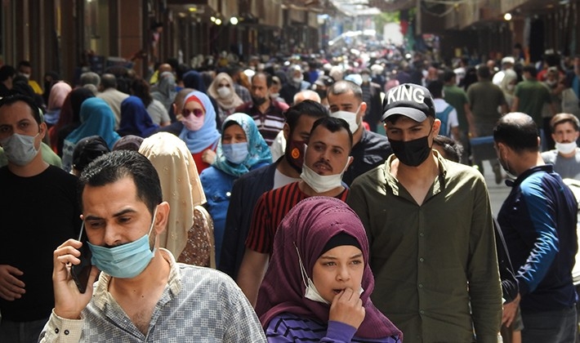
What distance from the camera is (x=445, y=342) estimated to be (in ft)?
29.9

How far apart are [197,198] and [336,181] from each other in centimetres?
108

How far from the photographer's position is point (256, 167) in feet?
46.3

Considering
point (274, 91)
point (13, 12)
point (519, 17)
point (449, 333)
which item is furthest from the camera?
point (519, 17)

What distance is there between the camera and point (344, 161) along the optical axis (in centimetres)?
1053

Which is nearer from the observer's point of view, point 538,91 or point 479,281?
point 479,281

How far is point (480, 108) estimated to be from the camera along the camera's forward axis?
108ft

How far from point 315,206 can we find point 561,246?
13.4 ft

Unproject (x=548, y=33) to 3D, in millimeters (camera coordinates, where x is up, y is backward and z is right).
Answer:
(4144, -69555, 7783)

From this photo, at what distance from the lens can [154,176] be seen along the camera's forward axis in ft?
21.3

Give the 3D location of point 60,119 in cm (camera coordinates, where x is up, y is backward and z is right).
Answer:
(45, -1998, -199)

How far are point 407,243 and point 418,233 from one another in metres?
0.06

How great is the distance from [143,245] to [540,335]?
510 cm

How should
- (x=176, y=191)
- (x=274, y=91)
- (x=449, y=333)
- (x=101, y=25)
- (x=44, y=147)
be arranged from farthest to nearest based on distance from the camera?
(x=101, y=25)
(x=274, y=91)
(x=44, y=147)
(x=176, y=191)
(x=449, y=333)

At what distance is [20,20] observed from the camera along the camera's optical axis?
35.5 meters

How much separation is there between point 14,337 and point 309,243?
12.4 ft

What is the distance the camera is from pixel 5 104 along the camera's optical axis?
11618mm

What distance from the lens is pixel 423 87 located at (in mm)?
9481

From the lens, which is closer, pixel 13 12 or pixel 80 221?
pixel 80 221

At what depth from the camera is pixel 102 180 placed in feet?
20.6

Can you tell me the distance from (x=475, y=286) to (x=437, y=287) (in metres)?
0.18

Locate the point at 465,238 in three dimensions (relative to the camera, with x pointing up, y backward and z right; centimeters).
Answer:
(-26, -916, 69)

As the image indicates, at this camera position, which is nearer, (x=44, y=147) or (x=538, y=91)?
(x=44, y=147)
